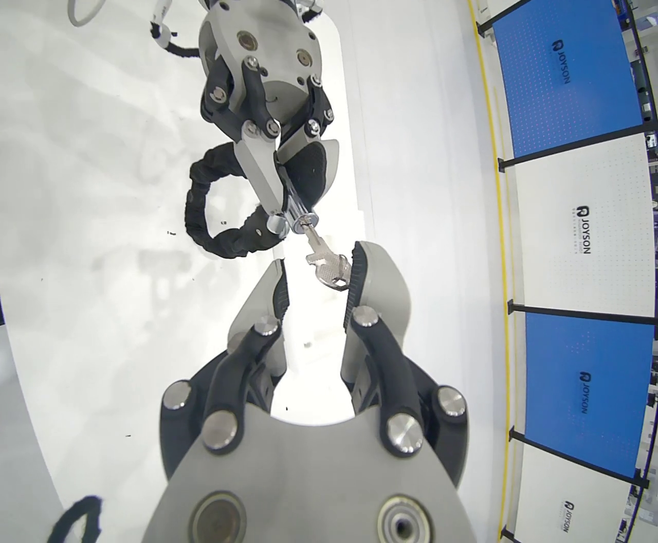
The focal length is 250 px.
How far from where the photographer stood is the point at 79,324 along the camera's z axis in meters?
0.316

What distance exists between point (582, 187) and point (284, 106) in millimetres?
3238

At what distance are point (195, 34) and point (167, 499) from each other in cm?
57.8

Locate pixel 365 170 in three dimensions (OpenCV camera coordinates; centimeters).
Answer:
(25.0, -51.4, 140.9)

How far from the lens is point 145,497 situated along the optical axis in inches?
13.80

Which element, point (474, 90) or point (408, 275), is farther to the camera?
point (474, 90)

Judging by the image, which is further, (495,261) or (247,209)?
(495,261)

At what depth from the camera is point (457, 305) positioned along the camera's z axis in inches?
76.35

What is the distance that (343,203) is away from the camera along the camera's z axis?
557mm

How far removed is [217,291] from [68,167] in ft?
0.865

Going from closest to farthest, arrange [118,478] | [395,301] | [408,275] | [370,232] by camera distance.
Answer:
1. [395,301]
2. [118,478]
3. [370,232]
4. [408,275]

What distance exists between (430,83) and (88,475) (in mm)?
2521

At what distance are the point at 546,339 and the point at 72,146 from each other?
11.301 feet

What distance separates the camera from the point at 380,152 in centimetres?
148.0

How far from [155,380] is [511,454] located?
12.899 ft

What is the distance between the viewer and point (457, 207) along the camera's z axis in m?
1.973

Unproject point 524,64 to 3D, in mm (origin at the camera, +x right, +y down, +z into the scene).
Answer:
(2003, -1931, 2186)

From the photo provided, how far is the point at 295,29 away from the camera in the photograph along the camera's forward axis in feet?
0.507

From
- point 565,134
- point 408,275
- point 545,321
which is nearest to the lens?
point 408,275

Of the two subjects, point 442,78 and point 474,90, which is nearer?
point 442,78

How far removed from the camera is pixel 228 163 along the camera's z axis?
0.177 m

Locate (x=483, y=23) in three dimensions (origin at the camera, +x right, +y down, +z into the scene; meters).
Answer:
(1.776, -2.574, 2.406)

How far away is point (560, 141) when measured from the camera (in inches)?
83.16
